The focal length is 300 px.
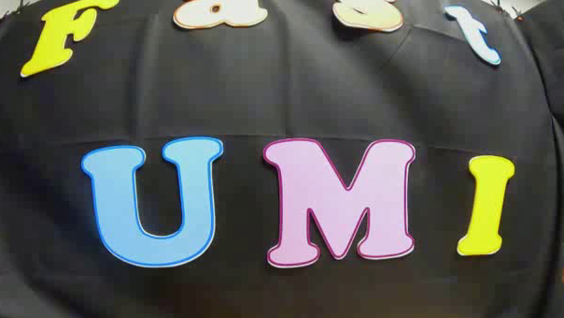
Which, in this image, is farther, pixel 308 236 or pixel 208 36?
pixel 208 36

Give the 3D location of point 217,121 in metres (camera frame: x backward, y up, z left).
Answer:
(-0.668, 0.101, 0.145)

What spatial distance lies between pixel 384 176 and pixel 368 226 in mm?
138

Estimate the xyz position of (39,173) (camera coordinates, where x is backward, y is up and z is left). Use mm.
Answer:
(-607, -1, 638)

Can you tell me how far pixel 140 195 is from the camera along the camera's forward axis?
24.47 inches

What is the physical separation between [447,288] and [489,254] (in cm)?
17.7

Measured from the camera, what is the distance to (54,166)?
614 millimetres

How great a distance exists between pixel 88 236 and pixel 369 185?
692 mm

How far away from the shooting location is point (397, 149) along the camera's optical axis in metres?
0.678

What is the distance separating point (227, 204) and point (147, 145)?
0.806 feet

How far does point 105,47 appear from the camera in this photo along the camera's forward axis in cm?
68.6

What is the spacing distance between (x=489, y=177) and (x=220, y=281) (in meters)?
0.766

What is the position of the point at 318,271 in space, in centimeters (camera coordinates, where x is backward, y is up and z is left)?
(-63.8, -29.0, -8.9)

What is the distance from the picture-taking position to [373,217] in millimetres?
655

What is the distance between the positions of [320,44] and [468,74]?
434mm

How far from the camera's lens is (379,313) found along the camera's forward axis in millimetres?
651

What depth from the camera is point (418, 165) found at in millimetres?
681

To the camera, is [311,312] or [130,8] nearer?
[311,312]

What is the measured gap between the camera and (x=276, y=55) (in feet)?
2.327

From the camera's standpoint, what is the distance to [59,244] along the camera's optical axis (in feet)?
1.925

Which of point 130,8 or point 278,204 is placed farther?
point 130,8
